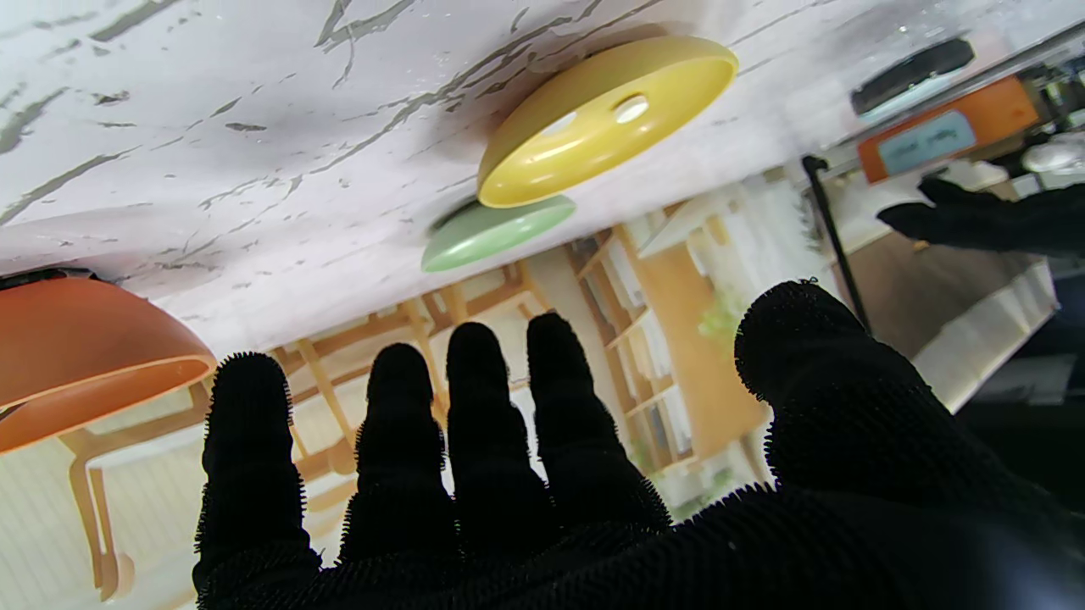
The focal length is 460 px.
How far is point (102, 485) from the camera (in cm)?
46.1
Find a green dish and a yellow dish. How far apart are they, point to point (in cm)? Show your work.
Green dish: pixel (484, 230), depth ~ 23.7 cm
Yellow dish: pixel (612, 124), depth ~ 19.4 cm
Offset across the image ~ 6.9 cm
Depth offset = 23.7 - 19.4 = 4.3 cm
Total distance = sqrt(offset across the image**2 + depth offset**2) = sqrt(6.9**2 + 4.3**2) = 8.1 cm
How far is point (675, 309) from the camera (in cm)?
74.7
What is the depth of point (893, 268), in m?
1.587
